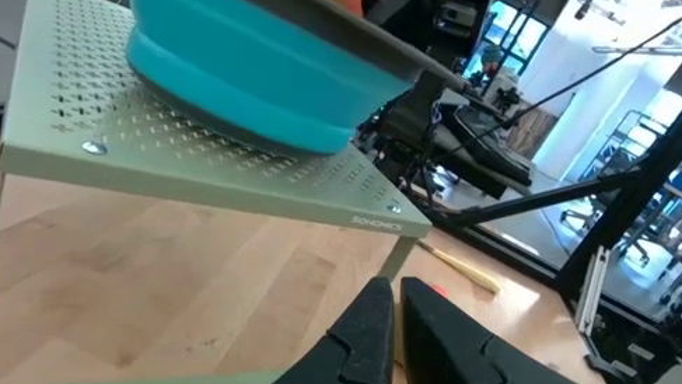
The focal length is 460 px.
In this photo, of the point at (193, 265) and the point at (584, 282), the more distant one is the point at (584, 282).
Looking through the camera, the point at (523, 27) is about 4.389 metres away.
The point at (437, 201) is more remote from the camera than the point at (210, 252) by 0.421 metres.
The point at (248, 59) sits 0.202 metres from the camera.
In this image, the depth of the point at (240, 318) is roughly 0.366 metres.
The point at (523, 27) and the point at (584, 282) sit about 4.255 metres from each other.
